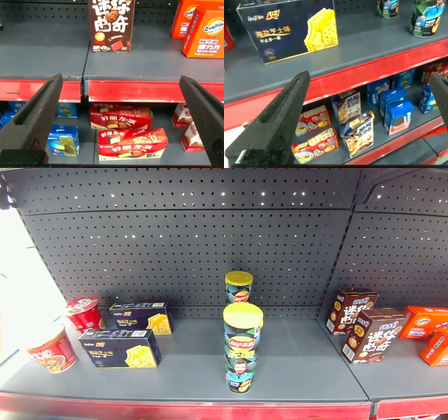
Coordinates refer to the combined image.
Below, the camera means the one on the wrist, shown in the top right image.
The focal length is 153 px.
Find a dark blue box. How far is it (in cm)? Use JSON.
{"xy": [289, 28], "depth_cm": 27.3}
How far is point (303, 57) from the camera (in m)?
0.302
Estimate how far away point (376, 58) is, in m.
0.286
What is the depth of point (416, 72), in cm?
84.7
